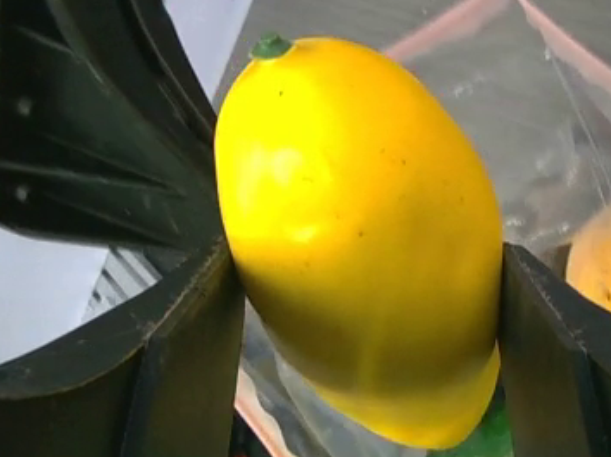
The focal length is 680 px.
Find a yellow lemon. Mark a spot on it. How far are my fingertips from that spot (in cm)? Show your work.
Where the fingertips would meet: at (374, 260), depth ≈ 14.9 cm
Yellow lemon: at (359, 233), depth ≈ 11.7 cm
Forward = object depth − fingertip depth = 11.7 − 14.9 = -3.2 cm
Right of the fingertips ≈ -0.2 cm
Down from the fingertips ≈ -0.8 cm
Distance = √(forward² + right² + down²) = √((-3.2)² + (-0.2)² + (-0.8)²) = 3.3 cm
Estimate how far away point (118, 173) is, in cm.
18.4
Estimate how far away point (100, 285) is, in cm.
79.1
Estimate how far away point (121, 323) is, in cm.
9.6
